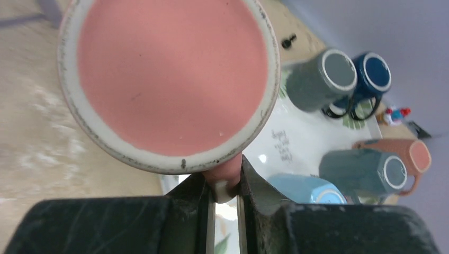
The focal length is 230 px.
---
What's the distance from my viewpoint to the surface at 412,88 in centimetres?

49.7 cm

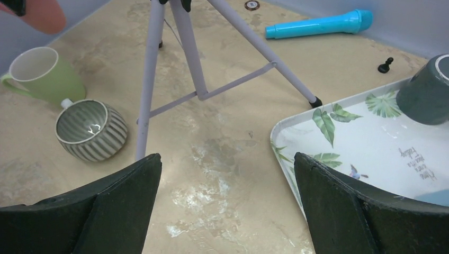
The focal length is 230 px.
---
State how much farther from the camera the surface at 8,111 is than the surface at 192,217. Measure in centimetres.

11.9 cm

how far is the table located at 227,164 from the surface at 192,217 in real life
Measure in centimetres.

10.2 cm

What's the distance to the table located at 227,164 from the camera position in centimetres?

39.4 cm

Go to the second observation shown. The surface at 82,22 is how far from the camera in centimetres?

60.4 cm

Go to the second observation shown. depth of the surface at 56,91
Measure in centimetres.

41.5 cm

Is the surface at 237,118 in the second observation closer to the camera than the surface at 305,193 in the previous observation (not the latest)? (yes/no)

No

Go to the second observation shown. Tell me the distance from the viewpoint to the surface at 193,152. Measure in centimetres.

40.9 cm

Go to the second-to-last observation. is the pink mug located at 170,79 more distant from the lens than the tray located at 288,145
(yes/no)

No

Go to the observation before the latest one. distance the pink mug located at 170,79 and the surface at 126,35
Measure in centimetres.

1.8 cm

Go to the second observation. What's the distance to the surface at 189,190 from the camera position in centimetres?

37.7 cm

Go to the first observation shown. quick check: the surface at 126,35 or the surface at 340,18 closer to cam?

The surface at 126,35

